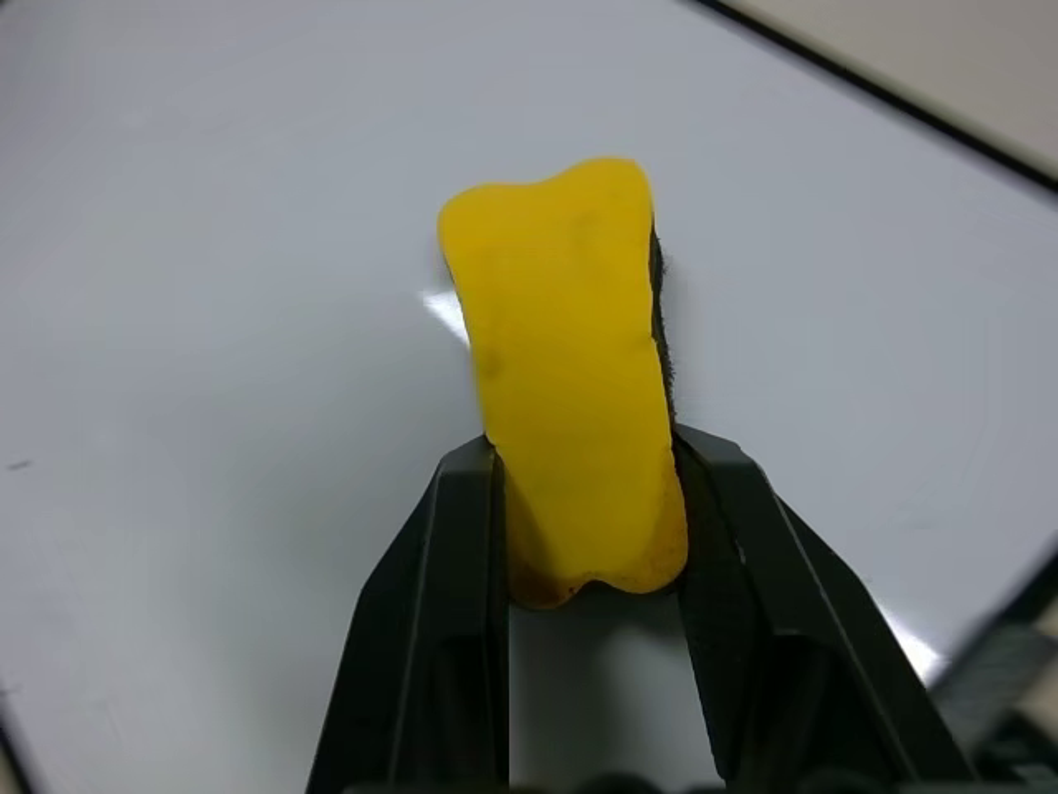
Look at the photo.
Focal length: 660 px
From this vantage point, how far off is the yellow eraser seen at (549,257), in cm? 9.9 centimetres
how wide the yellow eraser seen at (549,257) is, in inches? 1.0 inches
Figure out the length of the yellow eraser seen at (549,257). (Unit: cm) 6.2 centimetres
